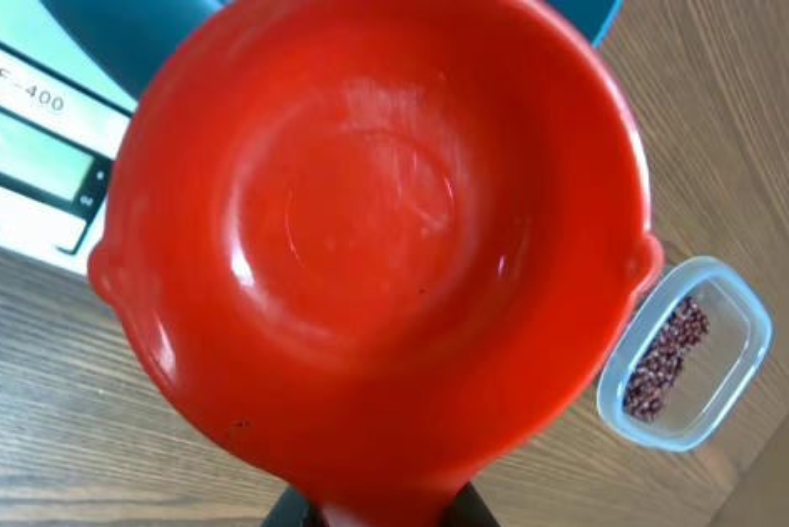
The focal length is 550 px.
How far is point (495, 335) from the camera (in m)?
0.092
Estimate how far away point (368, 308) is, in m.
0.095
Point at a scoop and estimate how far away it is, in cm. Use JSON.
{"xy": [376, 260], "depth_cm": 9.4}
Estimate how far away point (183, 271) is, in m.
0.082
